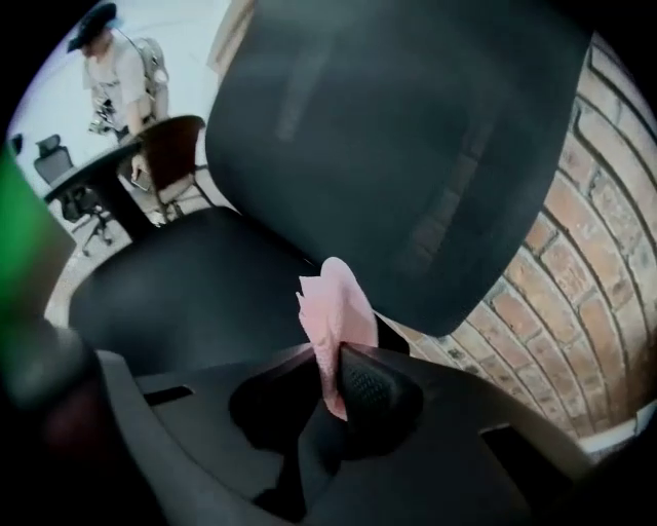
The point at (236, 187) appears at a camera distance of 217 mm.
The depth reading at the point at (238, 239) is 237 mm.
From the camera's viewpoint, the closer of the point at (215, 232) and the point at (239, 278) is the point at (239, 278).
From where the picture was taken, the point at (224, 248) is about 223 mm away.
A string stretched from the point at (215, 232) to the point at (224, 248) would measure 49 mm.
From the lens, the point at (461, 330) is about 251 mm away.
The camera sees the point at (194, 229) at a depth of 238 mm.
